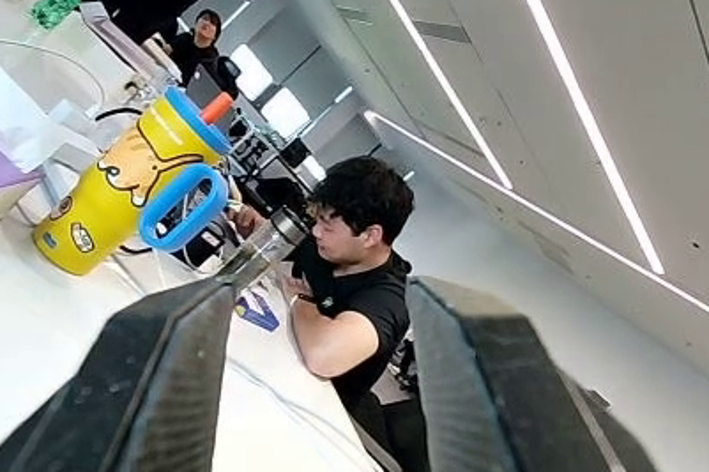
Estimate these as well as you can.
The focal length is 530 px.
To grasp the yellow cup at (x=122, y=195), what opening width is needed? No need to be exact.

116 mm

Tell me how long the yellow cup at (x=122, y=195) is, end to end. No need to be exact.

Approximately 204 mm.

